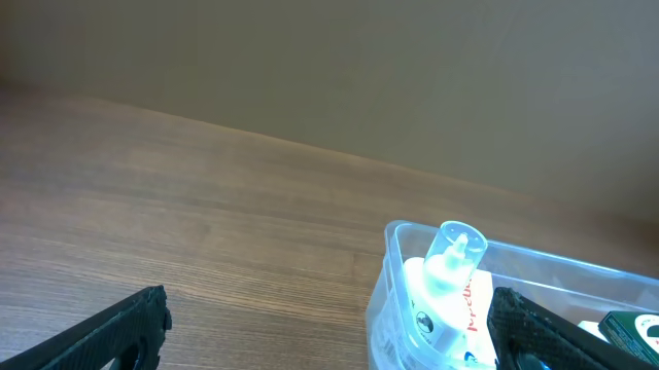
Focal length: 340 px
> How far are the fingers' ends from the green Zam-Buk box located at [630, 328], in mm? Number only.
324
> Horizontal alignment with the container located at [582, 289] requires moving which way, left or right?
right
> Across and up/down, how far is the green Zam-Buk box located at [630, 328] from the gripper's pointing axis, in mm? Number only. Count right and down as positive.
[253, 158]
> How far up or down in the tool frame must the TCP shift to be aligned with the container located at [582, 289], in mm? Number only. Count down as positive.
149
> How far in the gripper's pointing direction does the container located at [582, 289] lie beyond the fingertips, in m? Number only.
0.163
